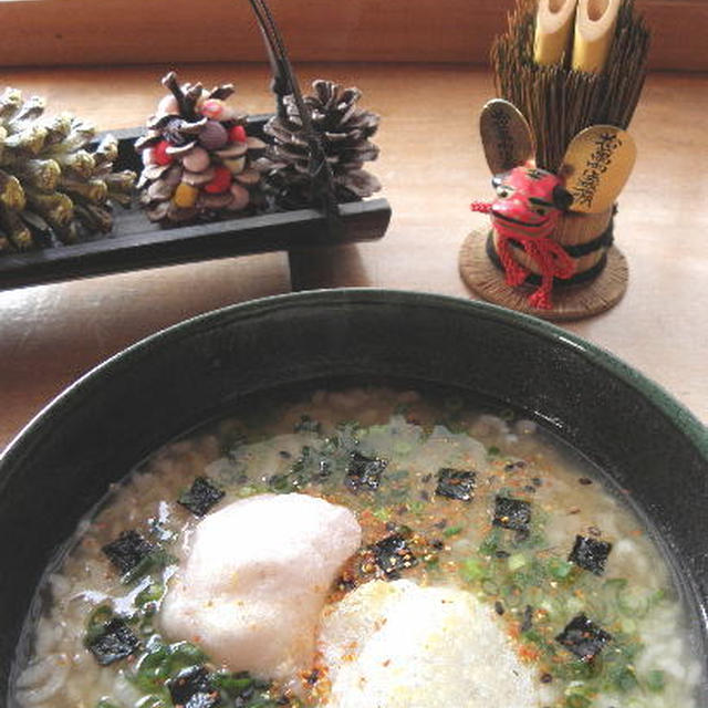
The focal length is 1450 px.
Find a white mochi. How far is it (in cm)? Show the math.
Location: (260, 581)
Opposite edges: (202, 647), (326, 501)
Apparent size = sqrt((326 - 202)^2 + (647 - 501)^2) = 192 px
True size ≈ 5.6 cm
Distance = focal length * true size / apparent size = 1450 * 5.6 / 192 = 42.3 cm
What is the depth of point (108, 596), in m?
0.43
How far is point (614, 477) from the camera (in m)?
0.45
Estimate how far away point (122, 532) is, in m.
0.44
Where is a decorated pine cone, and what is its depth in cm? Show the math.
Location: (196, 155)
Opposite edges: (193, 218), (200, 84)
Apparent size = sqrt((200 - 193)^2 + (218 - 84)^2) = 134 px
True size ≈ 4.8 cm
Distance = focal length * true size / apparent size = 1450 * 4.8 / 134 = 51.9 cm
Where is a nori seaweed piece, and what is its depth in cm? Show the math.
Location: (583, 637)
Opposite edges: (561, 632), (604, 645)
Apparent size = sqrt((604 - 561)^2 + (645 - 632)^2) = 45 px
True size ≈ 1.3 cm
Distance = focal length * true size / apparent size = 1450 * 1.3 / 45 = 41.9 cm
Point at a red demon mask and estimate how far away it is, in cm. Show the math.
Location: (528, 201)
Opposite edges: (491, 205), (572, 198)
Apparent size = sqrt((572 - 491)^2 + (205 - 198)^2) = 81 px
True size ≈ 2.8 cm
Distance = focal length * true size / apparent size = 1450 * 2.8 / 81 = 50.1 cm
